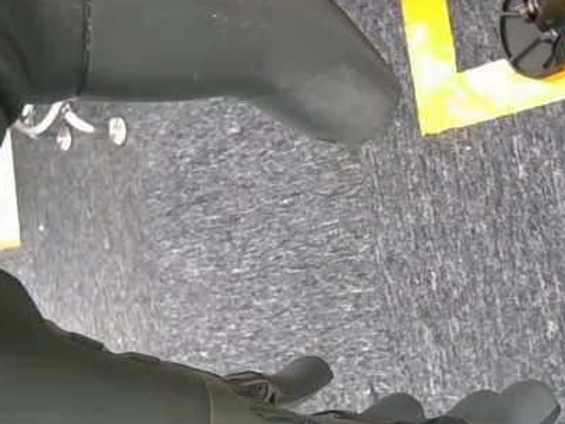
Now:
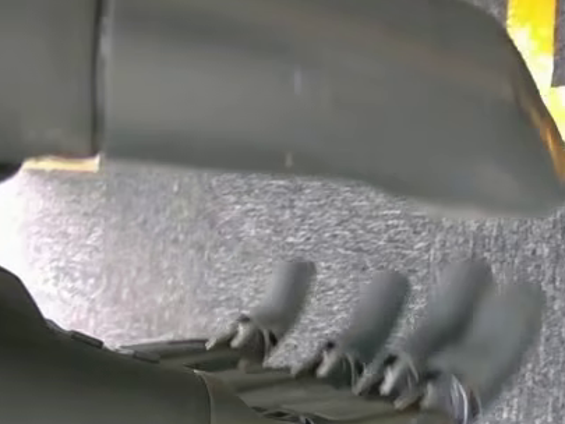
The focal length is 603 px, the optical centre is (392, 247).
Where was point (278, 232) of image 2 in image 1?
[221, 266]
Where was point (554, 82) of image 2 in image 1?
[460, 68]
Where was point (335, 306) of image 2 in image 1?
[293, 325]
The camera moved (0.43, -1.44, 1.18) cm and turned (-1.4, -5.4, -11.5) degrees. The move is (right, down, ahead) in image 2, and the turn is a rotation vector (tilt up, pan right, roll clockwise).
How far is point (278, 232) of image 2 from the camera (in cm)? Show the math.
Match in image 1: (221, 266)
Lens distortion: small
Corrected for the turn = (221, 266) rotated by (1.4, 5.4, 11.5) degrees = (282, 223)
Disparity in y = 223 − 232 = -9 px, too small to triangulate
Depth by eye ≈ 88.5 cm
